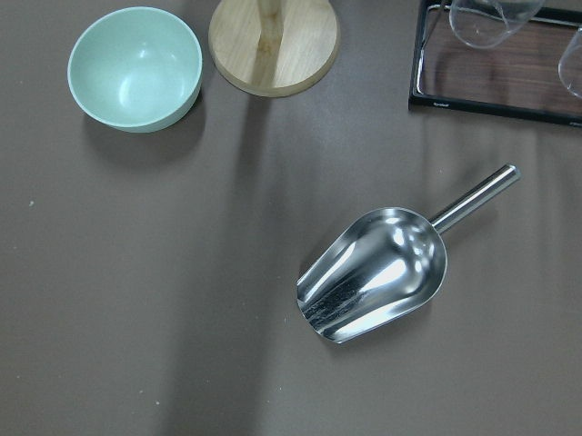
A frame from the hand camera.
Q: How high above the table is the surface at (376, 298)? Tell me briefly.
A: Its height is 2.5 cm.
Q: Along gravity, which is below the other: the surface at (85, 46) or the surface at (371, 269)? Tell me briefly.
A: It's the surface at (371, 269).
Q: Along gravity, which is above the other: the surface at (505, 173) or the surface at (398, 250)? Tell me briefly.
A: The surface at (505, 173) is higher.
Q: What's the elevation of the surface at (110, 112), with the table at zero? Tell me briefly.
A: Its height is 2.4 cm.
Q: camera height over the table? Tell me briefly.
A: The camera is at 42.7 cm.
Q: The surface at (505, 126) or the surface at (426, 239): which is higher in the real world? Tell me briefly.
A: It's the surface at (426, 239).
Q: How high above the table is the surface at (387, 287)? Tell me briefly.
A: It's 2.5 cm up.
